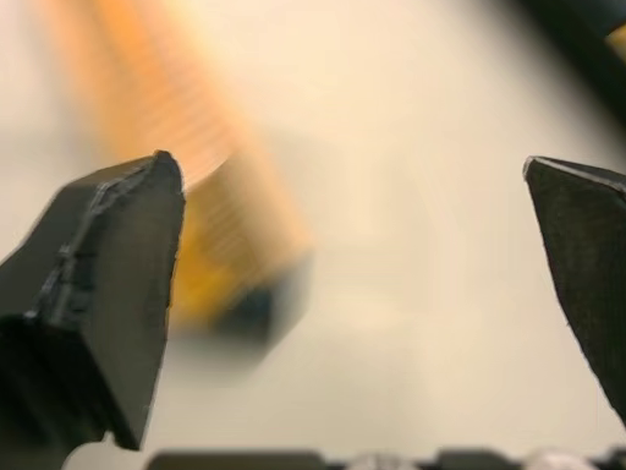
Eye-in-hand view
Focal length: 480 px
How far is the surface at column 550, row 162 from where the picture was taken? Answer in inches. Roughly 3.5 inches
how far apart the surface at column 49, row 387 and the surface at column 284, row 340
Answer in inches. Roughly 2.7 inches
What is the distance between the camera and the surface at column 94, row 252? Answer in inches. Roughly 2.4 inches
